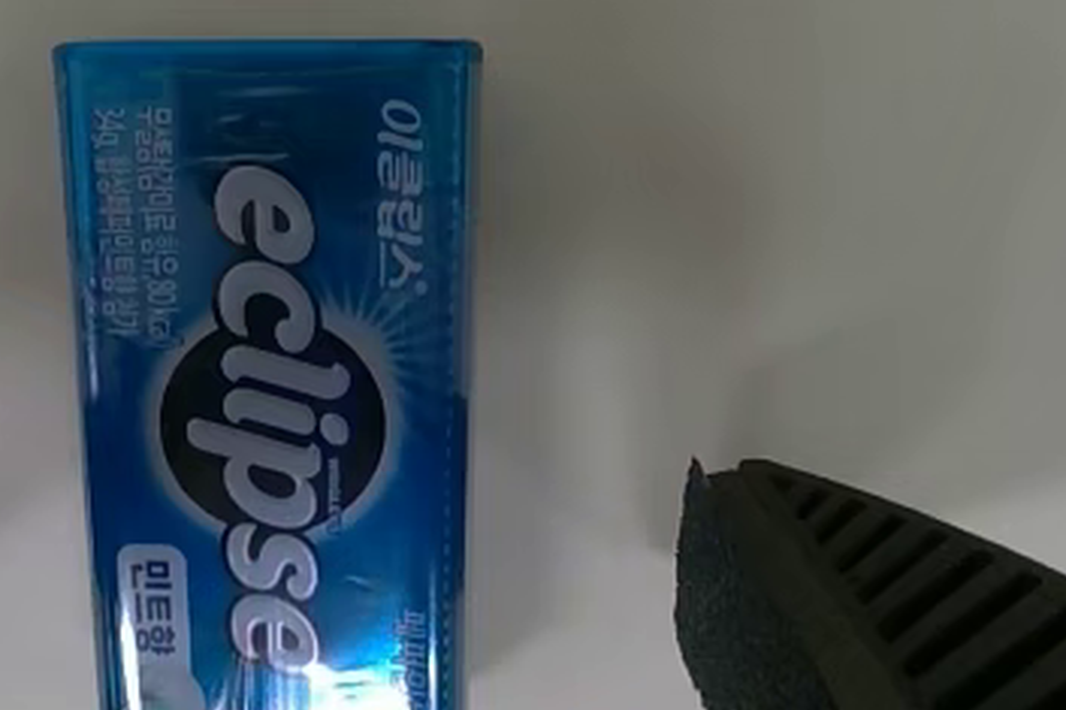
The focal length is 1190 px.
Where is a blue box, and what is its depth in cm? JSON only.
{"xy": [267, 188], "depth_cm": 10.7}
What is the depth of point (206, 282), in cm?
10.9
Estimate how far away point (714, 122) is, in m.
0.130
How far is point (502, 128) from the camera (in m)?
0.130
